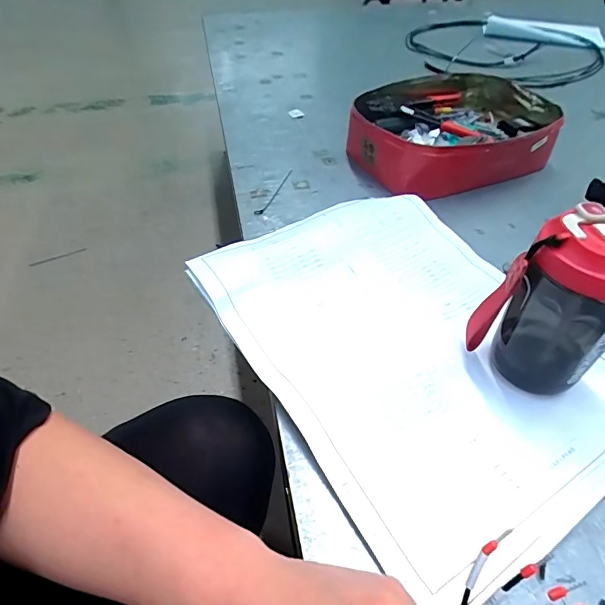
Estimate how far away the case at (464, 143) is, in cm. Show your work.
Edge pixels: (346, 154), (563, 115)
True size ~ 36.1 cm
Size in pixels = sqrt((563 - 346)**2 + (154 - 115)**2) = 220 px
Focal length ~ 430 px
Depth = focal length * true size / size in pixels = 430 * 36.1 / 220 = 70.6 cm
